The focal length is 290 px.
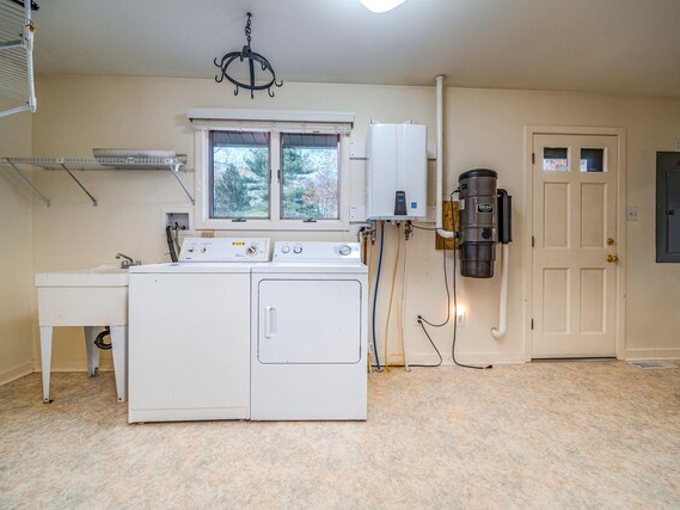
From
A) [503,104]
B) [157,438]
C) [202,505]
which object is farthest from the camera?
[503,104]

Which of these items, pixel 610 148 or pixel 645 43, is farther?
pixel 610 148

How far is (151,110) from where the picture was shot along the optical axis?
245cm

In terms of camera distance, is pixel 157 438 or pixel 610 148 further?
pixel 610 148

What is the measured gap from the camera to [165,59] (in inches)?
87.4

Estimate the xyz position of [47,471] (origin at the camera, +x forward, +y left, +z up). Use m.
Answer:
(1.37, 1.36, -1.01)

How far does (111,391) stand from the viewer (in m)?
2.10

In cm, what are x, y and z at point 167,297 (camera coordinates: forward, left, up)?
(169, 99, -25)

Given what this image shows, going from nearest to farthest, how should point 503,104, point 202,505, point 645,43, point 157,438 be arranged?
point 202,505 → point 157,438 → point 645,43 → point 503,104

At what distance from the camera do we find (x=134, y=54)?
7.12 feet

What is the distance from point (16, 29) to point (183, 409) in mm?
2141

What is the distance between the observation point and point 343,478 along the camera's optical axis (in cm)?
129

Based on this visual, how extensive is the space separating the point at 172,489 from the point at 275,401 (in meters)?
0.58

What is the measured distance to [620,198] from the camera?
258 cm

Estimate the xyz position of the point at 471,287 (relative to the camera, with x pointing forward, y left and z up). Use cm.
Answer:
(254, -118, -29)

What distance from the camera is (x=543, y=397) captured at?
1966mm

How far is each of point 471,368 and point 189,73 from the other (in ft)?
11.2

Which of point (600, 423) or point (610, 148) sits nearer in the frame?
point (600, 423)

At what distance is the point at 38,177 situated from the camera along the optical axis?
2406mm

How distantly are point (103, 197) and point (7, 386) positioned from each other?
1.54m

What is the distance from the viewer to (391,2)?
140 cm

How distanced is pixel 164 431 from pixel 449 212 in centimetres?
253

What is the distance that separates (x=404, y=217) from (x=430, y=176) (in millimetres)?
593
